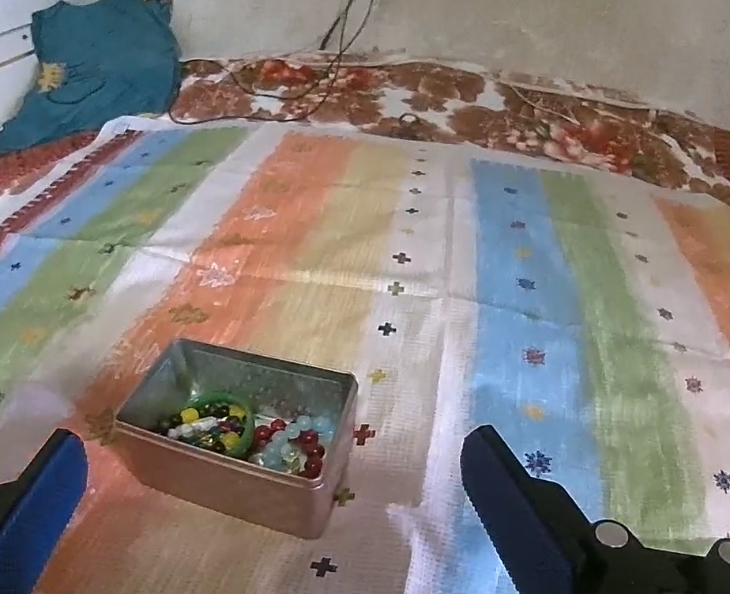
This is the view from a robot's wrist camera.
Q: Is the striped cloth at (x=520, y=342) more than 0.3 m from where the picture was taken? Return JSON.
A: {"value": true}
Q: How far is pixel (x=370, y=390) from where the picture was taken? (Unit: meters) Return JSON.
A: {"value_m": 0.395}
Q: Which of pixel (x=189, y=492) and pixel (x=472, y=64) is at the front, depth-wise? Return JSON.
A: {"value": "pixel (x=189, y=492)"}
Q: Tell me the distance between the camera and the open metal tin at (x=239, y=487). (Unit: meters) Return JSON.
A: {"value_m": 0.269}
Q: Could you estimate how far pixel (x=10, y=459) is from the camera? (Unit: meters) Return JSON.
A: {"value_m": 0.286}
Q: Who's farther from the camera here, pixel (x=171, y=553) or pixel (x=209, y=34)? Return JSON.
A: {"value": "pixel (x=209, y=34)"}
